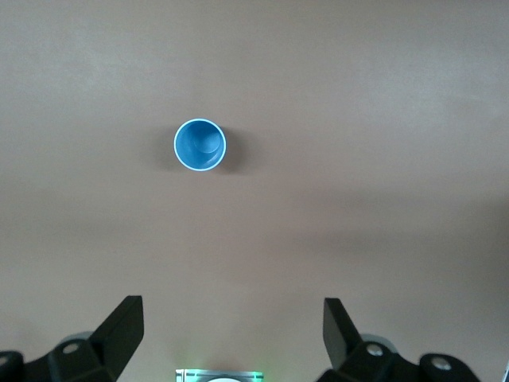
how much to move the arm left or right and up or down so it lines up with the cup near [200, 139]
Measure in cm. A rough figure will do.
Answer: left: 9 cm and up: 11 cm
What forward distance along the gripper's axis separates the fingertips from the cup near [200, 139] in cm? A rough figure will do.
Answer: approximately 42 cm
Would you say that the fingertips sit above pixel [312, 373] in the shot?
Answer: yes
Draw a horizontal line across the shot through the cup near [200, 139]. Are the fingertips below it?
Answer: yes
